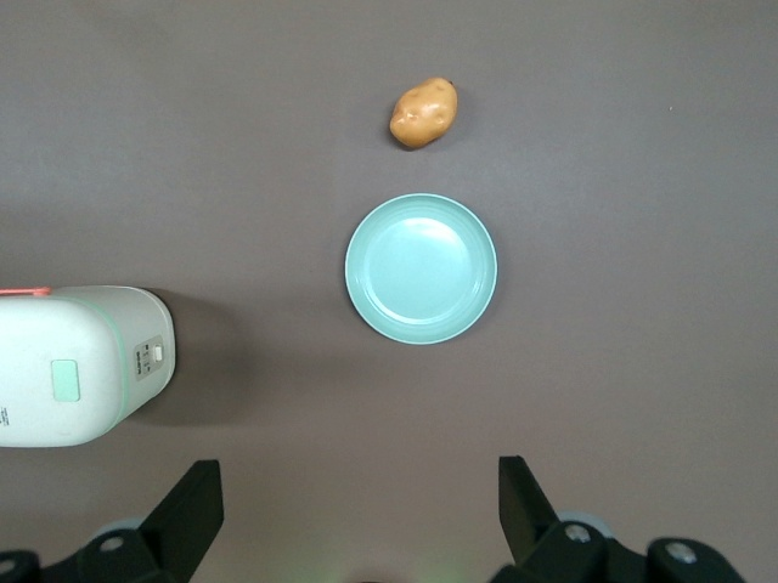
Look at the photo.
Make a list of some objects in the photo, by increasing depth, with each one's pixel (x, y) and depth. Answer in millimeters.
white toaster: [75, 362]; 473 mm
brown potato: [427, 111]; 559 mm
light blue plate: [421, 269]; 628 mm

